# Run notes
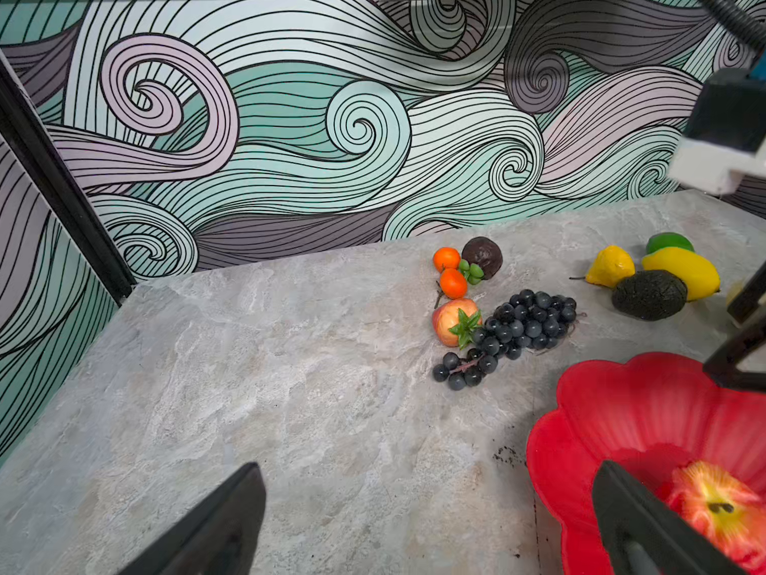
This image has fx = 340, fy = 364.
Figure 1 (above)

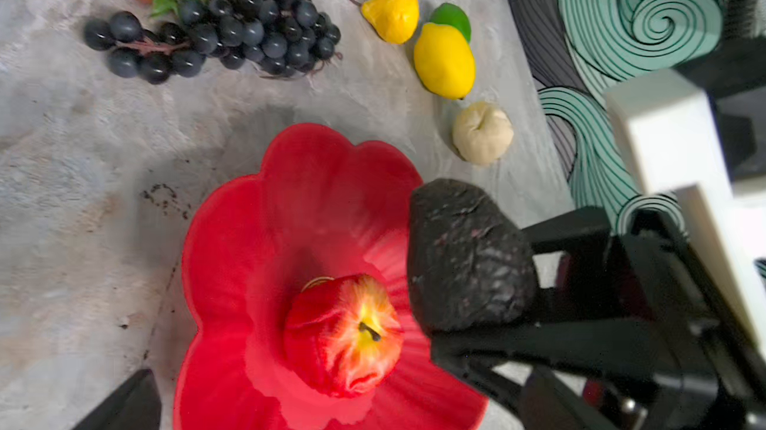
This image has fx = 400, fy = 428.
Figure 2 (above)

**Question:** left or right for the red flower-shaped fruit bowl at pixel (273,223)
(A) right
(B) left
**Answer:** B

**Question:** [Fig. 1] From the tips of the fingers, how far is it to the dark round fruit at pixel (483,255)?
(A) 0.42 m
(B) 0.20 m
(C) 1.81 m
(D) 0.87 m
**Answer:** A

